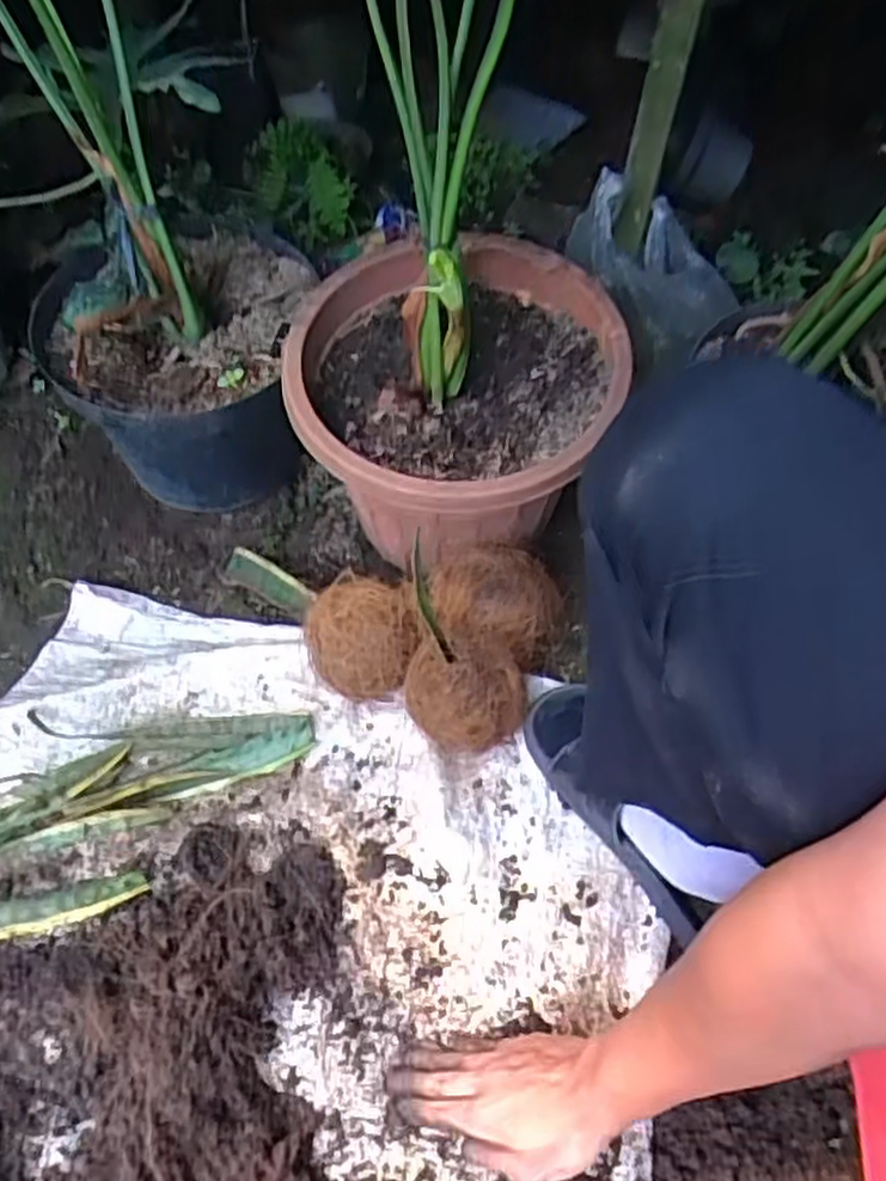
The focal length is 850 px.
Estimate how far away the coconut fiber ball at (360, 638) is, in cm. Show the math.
Edges: (360, 575), (360, 702)
True span ≈ 11.7 cm
Span in the image = 702 - 575 = 127 px
Depth = focal length × true span / span in the image = 850 × 11.7 / 127 = 78.3 cm
